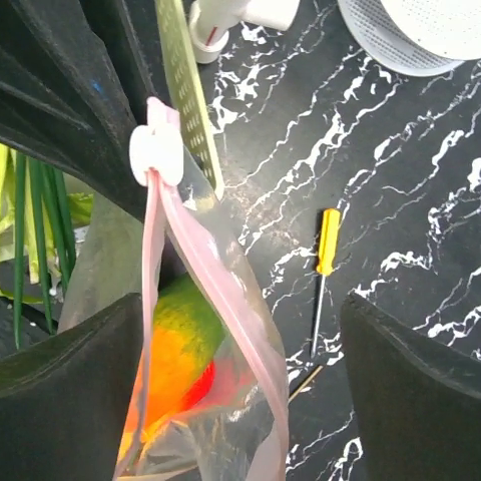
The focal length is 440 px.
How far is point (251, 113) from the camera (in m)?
0.434
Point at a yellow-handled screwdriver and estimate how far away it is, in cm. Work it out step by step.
Pixel: (329, 214)
Endpoints: (311, 357), (332, 209)
Span in the image = sqrt((332 - 311)**2 + (357 - 209)**2) = 149 px
True span ~ 16.4 cm
Depth = focal length * true span / span in the image = 440 * 16.4 / 149 = 48.4 cm
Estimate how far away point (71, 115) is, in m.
0.121
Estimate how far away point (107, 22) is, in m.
0.112
